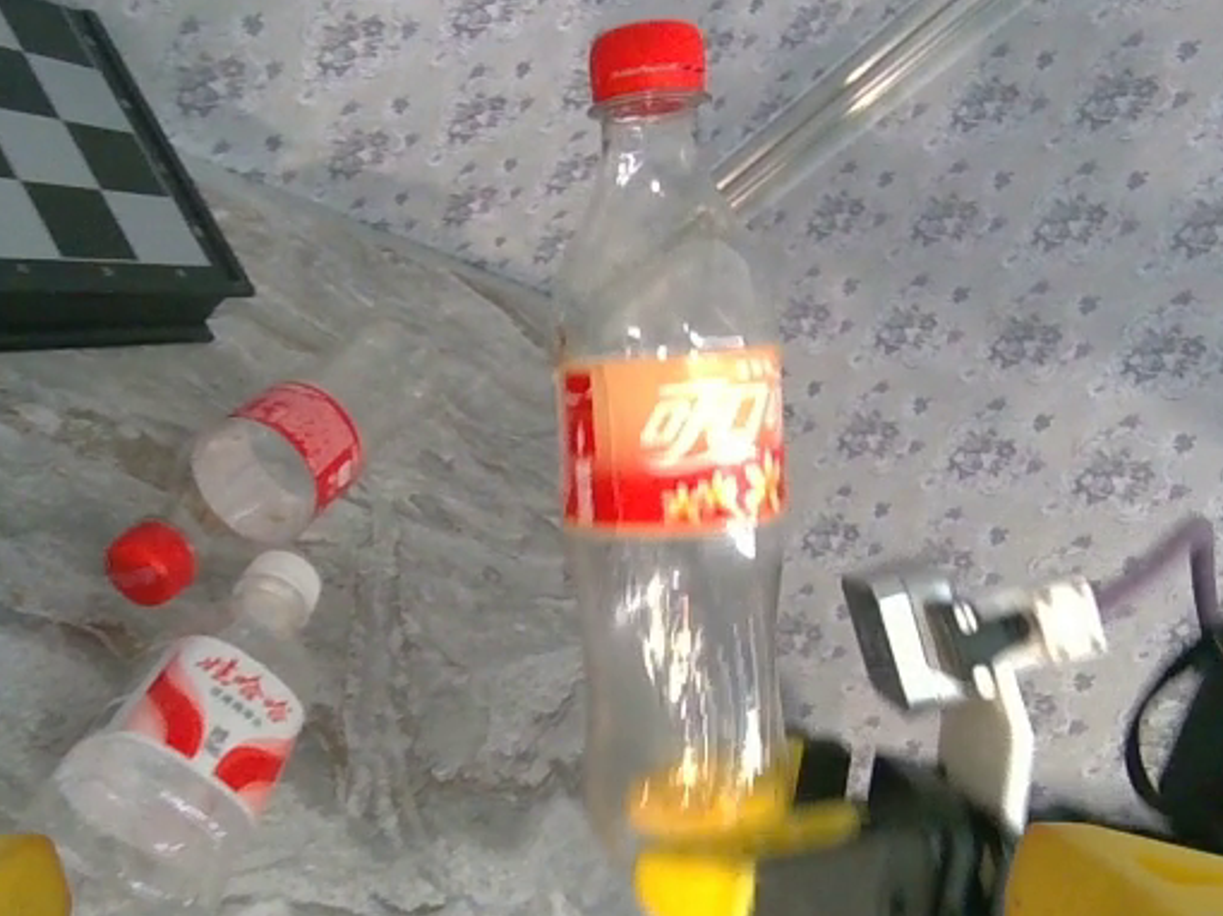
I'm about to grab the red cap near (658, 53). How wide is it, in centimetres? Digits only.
1.8

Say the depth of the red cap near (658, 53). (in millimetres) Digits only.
244

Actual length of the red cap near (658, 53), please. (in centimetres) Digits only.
3.0

